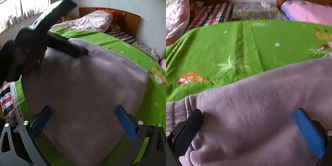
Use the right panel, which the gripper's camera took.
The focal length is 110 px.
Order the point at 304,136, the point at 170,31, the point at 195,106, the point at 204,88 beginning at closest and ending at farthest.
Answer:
the point at 304,136
the point at 195,106
the point at 204,88
the point at 170,31

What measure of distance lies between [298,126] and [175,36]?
2.641ft

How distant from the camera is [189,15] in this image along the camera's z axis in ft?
2.476

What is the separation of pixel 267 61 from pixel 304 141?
16.5 cm

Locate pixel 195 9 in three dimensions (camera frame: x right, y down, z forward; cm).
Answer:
(-54.7, -73.9, 87.3)

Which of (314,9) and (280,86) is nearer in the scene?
(280,86)

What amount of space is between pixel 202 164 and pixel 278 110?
0.291ft

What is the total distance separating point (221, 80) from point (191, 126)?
0.117 metres

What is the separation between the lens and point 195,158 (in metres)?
0.078

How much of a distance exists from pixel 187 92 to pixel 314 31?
1.321ft

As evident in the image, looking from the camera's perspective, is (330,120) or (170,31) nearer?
(330,120)

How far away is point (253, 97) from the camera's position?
108 millimetres

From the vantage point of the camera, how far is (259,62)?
0.215 m

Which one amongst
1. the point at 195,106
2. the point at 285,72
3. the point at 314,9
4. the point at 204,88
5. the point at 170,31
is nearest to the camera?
the point at 195,106

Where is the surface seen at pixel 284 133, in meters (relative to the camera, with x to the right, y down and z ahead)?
(0.033, 0.047, 0.094)

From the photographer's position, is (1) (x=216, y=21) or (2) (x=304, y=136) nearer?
(2) (x=304, y=136)

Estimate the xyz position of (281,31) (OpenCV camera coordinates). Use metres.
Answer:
(0.096, -0.150, 0.294)

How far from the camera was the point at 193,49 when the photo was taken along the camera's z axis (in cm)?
25.9

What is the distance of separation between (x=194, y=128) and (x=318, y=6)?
1.452m

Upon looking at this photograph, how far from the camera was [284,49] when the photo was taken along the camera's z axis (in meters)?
0.242

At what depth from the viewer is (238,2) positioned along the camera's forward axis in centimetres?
115.3

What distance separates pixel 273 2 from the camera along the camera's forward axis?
116.6 centimetres

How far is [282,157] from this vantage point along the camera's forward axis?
7.9cm
